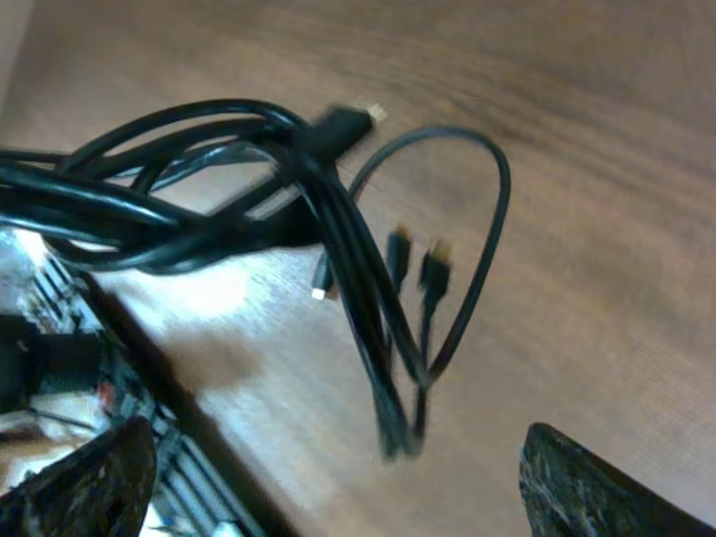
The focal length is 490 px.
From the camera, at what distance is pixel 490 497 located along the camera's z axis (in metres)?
0.285

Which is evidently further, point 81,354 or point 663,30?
point 81,354

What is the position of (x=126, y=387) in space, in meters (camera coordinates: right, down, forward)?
(-0.221, 0.113, 0.452)

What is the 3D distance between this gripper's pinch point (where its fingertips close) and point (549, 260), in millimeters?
220

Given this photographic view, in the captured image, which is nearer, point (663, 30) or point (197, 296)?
point (663, 30)

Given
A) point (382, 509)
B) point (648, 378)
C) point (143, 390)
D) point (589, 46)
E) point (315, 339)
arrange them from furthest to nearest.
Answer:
1. point (143, 390)
2. point (315, 339)
3. point (382, 509)
4. point (589, 46)
5. point (648, 378)

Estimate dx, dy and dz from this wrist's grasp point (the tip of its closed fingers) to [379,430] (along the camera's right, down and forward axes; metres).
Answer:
(0.018, 0.074, 0.232)

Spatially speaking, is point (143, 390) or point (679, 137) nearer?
point (679, 137)

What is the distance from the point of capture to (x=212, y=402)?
42.5 cm

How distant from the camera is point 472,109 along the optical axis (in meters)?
0.316

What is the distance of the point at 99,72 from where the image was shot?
1.993ft

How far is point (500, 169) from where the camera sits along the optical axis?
302mm

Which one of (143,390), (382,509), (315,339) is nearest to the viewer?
(382,509)

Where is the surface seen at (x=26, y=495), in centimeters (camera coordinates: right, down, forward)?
(-4.3, 2.9, 6.0)

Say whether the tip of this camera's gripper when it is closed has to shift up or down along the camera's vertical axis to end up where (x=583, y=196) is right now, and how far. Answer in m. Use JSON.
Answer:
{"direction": "up", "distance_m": 0.075}

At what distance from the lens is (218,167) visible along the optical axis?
0.453m

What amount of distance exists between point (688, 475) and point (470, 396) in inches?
4.37

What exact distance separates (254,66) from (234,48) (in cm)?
3.8

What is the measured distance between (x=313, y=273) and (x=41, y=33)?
686mm

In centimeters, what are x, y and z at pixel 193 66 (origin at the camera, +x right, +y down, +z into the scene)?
(-17.1, -20.9, 49.4)

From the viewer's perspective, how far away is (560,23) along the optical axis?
11.45 inches

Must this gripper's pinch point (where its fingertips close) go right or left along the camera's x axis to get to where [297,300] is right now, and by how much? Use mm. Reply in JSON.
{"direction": "left", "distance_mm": 44}

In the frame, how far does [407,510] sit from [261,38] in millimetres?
407

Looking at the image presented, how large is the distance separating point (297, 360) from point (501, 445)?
0.534ft

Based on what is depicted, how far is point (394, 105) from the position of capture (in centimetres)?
35.0

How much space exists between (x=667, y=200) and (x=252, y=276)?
29.9 cm

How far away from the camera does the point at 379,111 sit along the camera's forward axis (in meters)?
0.357
